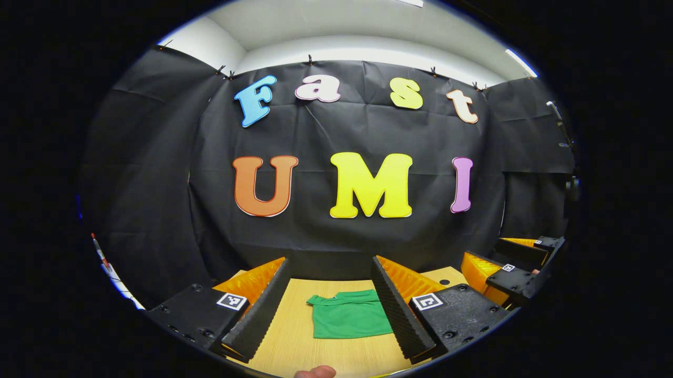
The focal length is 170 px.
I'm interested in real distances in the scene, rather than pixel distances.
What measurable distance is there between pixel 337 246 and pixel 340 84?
0.837 m

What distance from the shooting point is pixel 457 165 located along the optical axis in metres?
0.623

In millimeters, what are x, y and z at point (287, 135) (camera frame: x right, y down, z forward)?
(-195, -274, 648)

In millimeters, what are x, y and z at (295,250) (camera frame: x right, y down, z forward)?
(-161, 272, 648)

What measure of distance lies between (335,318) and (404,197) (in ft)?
1.904

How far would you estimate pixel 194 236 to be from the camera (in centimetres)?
56.3

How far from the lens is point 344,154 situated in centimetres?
64.9

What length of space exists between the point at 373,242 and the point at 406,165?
388mm

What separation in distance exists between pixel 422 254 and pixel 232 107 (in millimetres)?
1226

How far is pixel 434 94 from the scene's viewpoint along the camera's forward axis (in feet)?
2.145

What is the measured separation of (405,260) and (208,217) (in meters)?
0.920

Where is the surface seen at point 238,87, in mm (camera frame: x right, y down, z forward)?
(-520, -651, 627)

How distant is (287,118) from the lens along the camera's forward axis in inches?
25.42

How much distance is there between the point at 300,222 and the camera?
2.131ft

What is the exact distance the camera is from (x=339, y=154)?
0.649 m

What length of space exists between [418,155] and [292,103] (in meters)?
0.623

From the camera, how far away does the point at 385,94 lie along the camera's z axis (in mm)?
650

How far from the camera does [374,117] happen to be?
0.651 m
